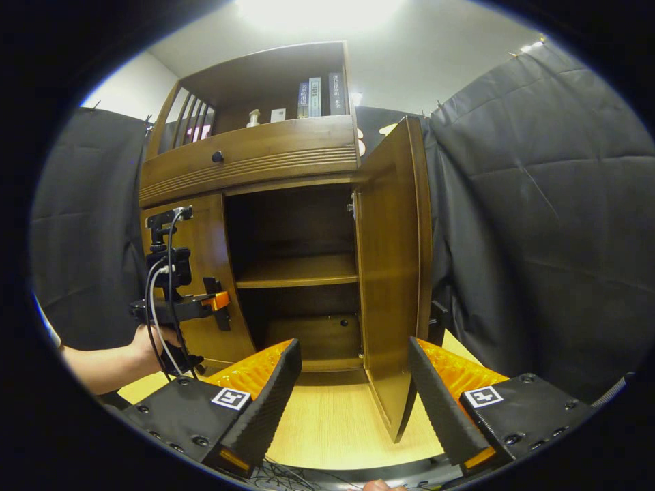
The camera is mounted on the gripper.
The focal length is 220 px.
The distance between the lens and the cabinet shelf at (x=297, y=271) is 54 cm.
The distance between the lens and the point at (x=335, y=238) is 84 cm.
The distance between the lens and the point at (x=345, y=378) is 59 cm.
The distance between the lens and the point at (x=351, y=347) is 63 cm.
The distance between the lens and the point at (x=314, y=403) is 47 cm.
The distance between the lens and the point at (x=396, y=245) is 19 cm.
